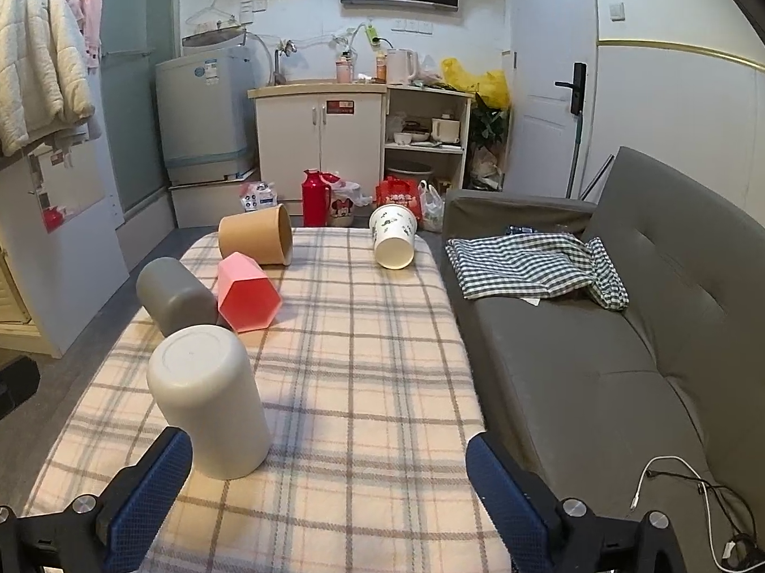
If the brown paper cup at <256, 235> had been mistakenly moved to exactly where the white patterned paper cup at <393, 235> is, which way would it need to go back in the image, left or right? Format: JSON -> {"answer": "left"}
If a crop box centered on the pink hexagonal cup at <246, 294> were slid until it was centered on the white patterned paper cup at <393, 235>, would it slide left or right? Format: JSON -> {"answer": "right"}
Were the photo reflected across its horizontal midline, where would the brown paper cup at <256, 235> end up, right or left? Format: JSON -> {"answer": "left"}
